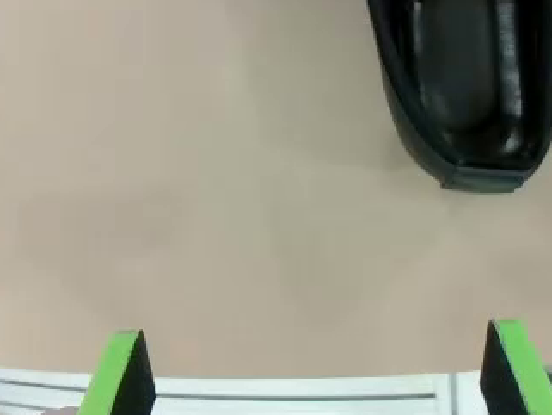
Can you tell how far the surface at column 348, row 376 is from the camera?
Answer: The surface at column 348, row 376 sits about 357 mm away.
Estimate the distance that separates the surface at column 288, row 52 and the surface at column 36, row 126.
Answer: Around 162 mm, point to point.
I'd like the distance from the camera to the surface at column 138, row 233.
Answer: Looks like 362 mm.
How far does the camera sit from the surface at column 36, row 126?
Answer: 358 mm from the camera.
